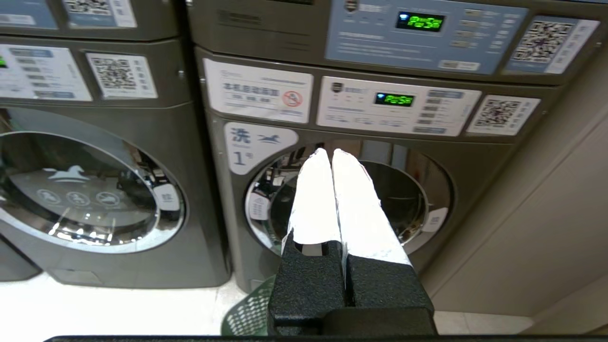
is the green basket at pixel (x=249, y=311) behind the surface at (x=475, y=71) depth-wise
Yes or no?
yes

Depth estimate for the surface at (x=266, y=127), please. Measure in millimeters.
605 millimeters

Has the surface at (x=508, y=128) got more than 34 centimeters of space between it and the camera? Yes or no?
yes

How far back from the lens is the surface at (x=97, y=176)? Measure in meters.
0.753 meters

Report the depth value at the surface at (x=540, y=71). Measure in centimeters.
51.5 centimeters

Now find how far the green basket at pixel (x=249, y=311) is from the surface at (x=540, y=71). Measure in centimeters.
92.6 centimeters

